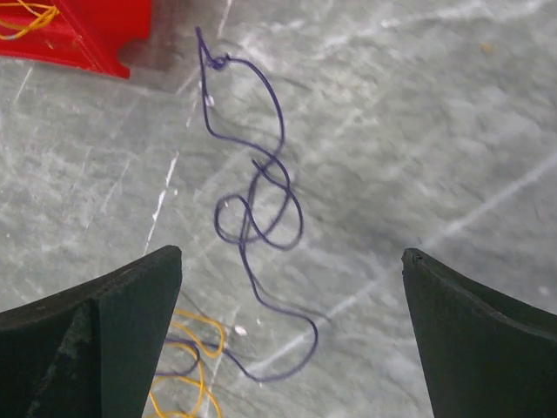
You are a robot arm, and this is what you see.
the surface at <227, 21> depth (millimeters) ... 209
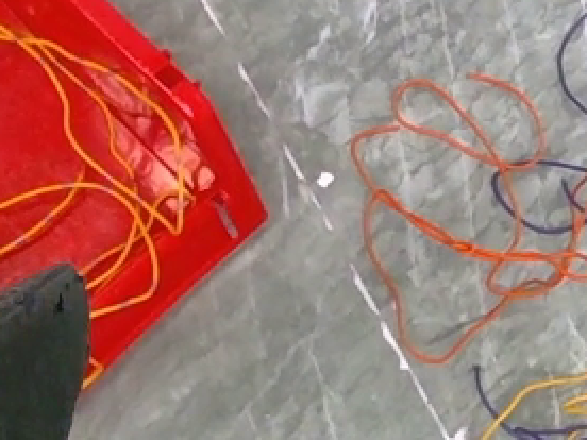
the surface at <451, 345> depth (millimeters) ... 393
